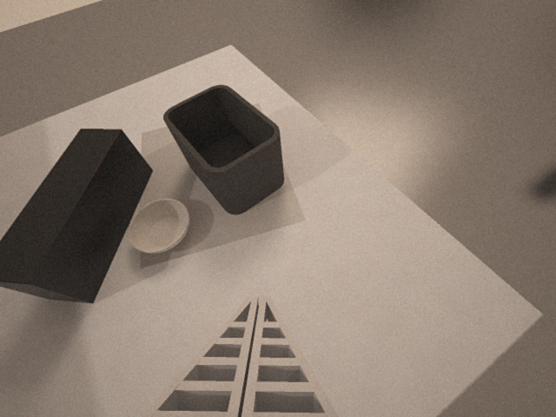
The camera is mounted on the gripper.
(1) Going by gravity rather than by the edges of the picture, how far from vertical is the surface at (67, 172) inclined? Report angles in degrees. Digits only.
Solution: 90
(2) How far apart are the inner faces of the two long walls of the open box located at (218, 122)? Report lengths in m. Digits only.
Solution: 0.092
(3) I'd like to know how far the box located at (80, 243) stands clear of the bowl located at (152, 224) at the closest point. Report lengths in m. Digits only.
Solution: 0.021
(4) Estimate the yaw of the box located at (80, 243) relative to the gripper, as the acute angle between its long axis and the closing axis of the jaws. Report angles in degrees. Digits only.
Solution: 85
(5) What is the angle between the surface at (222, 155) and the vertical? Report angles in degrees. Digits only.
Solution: 90
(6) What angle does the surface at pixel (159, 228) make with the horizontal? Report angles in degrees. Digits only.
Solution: 0
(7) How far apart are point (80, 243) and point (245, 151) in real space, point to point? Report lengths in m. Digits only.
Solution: 0.254
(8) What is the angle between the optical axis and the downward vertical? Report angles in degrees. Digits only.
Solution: 32
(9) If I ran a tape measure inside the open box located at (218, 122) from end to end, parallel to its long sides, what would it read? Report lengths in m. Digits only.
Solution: 0.138
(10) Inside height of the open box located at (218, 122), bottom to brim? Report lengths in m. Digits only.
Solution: 0.088
